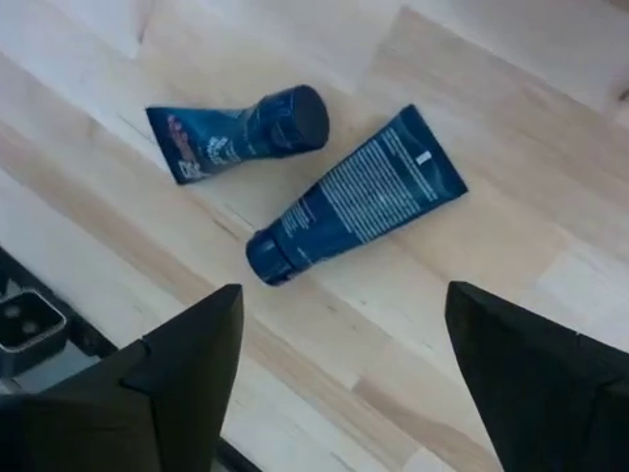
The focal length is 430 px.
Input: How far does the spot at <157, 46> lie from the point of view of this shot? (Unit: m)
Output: I'd say 0.23 m.
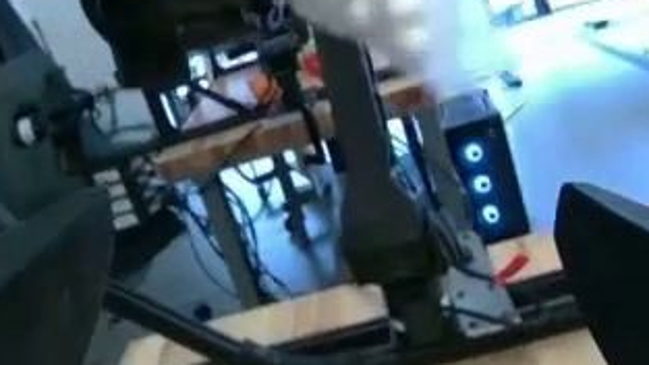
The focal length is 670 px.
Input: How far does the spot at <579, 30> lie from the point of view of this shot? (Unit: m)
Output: I'd say 4.58 m.
